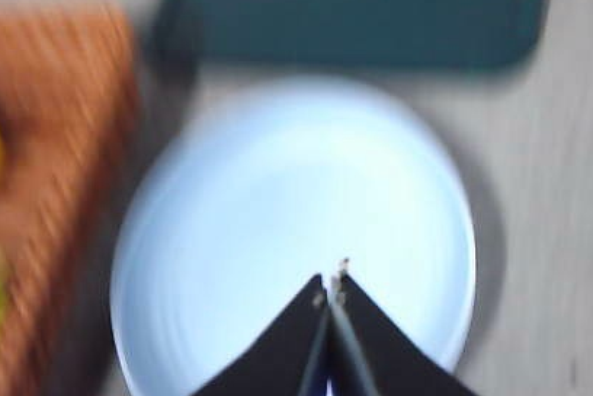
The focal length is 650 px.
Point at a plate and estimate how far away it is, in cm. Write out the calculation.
Location: (289, 208)
Opposite edges: (114, 263), (469, 212)
Size in the image = sqrt((469 - 114)^2 + (263 - 212)^2) = 359 px
Actual size ≈ 20.2 cm
Distance = focal length * actual size / size in the image = 650 * 20.2 / 359 = 36.6 cm
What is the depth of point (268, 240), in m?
0.376
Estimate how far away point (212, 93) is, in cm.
43.3
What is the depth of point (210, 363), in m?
0.356
